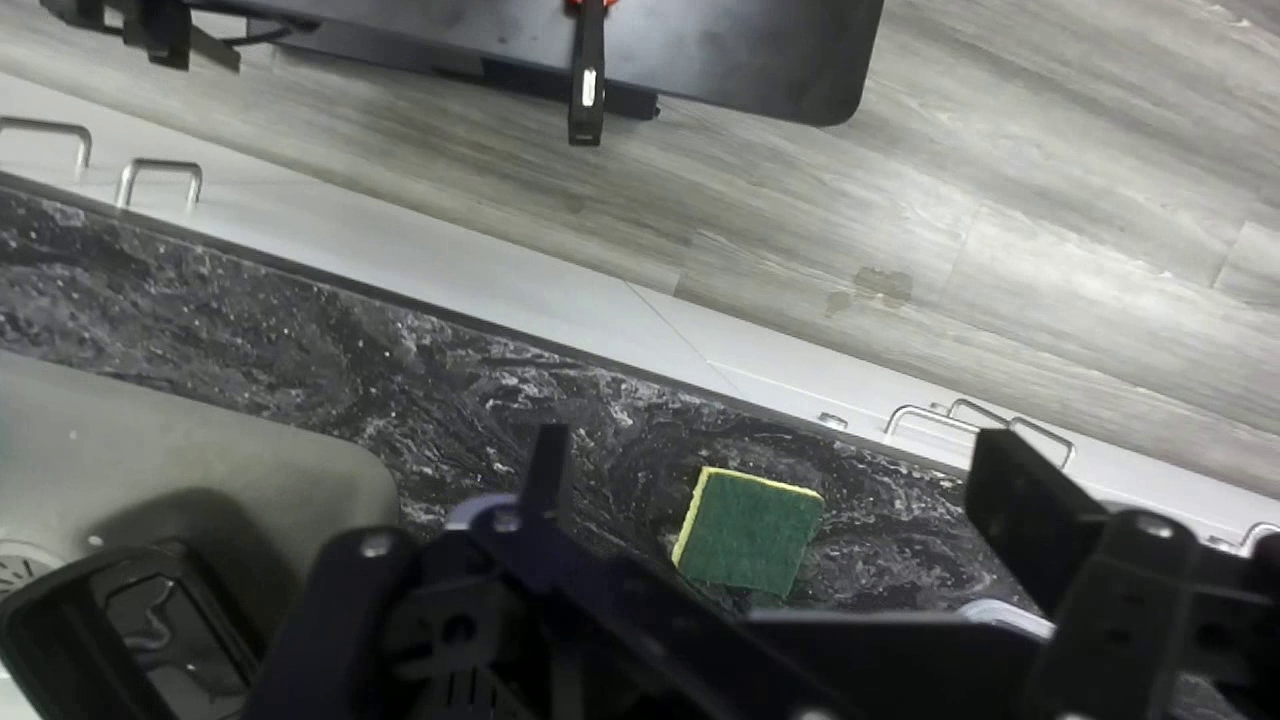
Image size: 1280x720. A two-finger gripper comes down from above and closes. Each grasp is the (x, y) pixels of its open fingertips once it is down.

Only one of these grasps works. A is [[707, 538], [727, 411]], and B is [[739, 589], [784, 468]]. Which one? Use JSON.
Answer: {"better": "B", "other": "finger_hits_object"}

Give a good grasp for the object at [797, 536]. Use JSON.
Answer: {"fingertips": [[680, 577], [725, 454]]}

